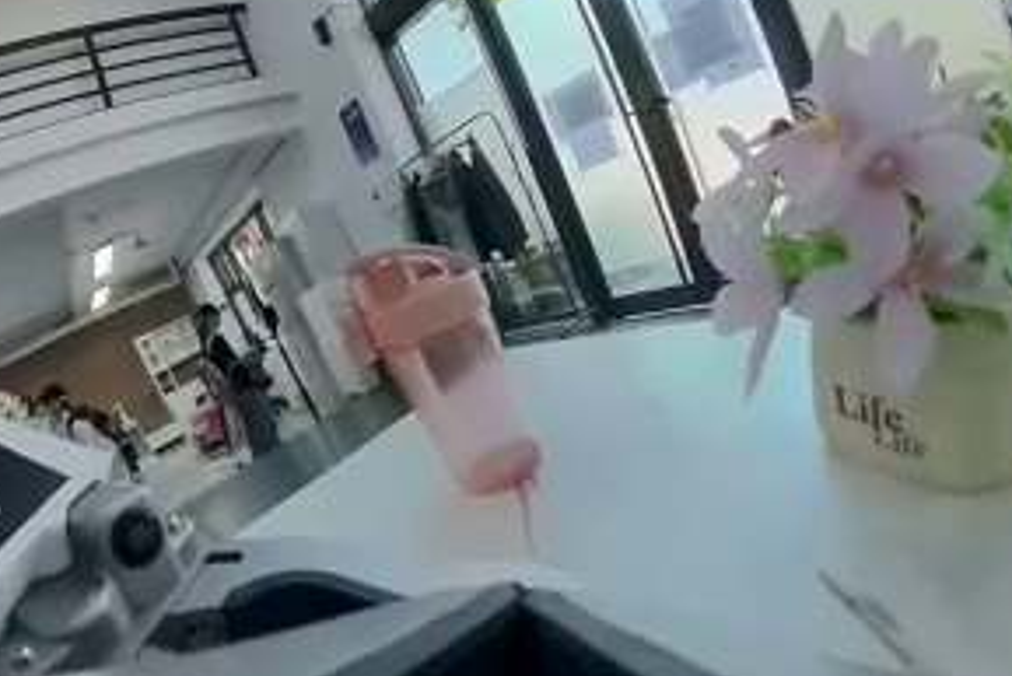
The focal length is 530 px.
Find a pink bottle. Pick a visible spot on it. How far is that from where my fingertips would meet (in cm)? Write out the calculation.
Where the fingertips would meet: at (498, 586), depth ~ 10.7 cm
Pink bottle: at (425, 306), depth ~ 31.3 cm
Ahead = object depth - fingertip depth = 31.3 - 10.7 = 20.6 cm
Right of the fingertips ~ -5.6 cm
Down from the fingertips ~ -7.2 cm
Total distance = sqrt(ahead**2 + right**2 + down**2) = sqrt(20.6**2 + (-5.6)**2 + (-7.2)**2) = 22.5 cm
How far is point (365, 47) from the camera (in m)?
3.273
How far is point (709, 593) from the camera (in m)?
0.202
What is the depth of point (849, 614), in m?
0.162
